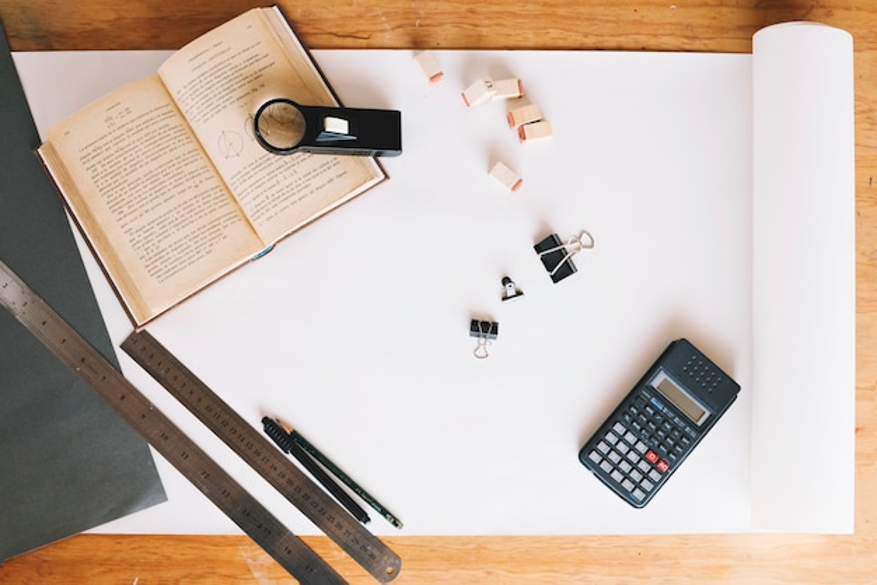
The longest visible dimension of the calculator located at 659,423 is 14 cm.
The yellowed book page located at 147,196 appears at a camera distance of 91 cm.
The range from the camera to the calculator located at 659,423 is 93 cm.
